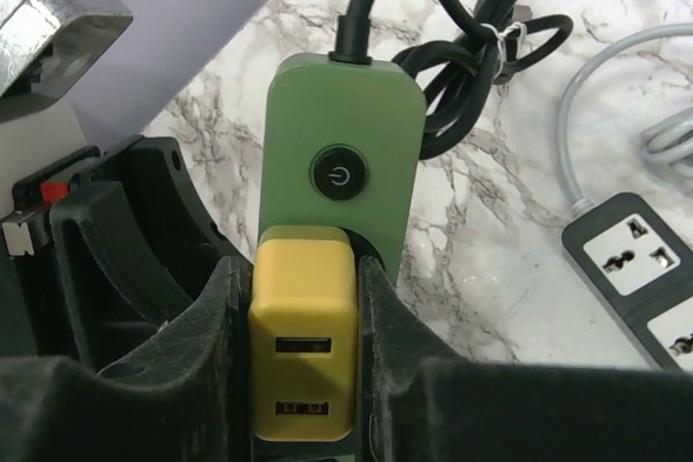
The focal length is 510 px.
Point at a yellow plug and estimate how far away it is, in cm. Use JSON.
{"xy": [305, 306], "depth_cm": 11.3}
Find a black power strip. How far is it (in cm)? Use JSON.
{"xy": [690, 323], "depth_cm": 24.9}
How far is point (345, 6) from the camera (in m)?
0.458
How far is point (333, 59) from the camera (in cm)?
14.4
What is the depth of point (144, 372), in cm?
7.2
